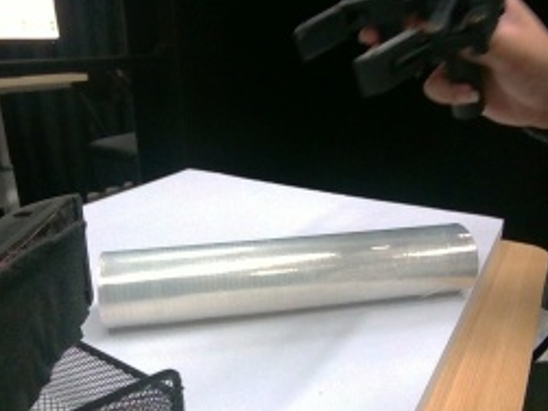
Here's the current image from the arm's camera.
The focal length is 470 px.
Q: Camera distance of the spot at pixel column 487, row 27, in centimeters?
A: 26.2 centimeters
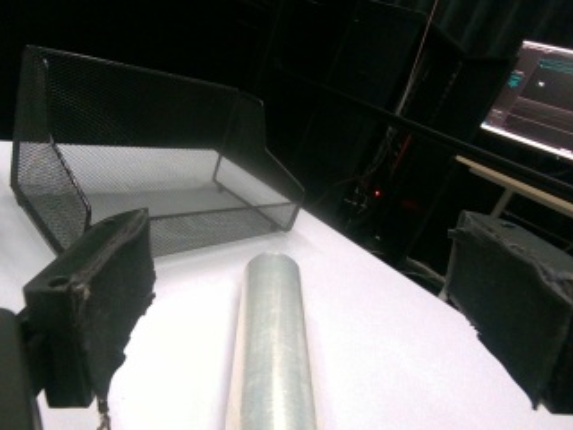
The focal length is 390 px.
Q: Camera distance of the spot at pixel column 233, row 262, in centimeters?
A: 44.9 centimeters
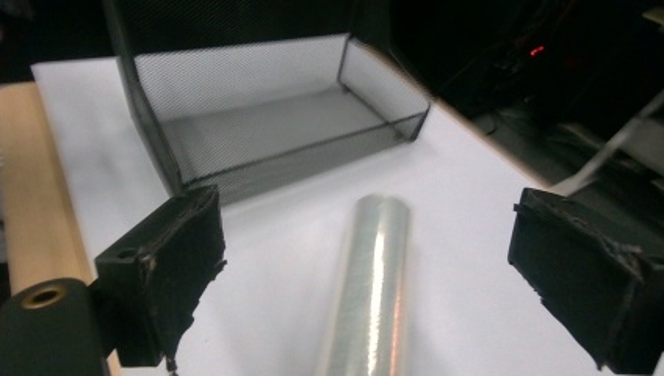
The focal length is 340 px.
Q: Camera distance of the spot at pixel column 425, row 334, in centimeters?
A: 28.6 centimeters
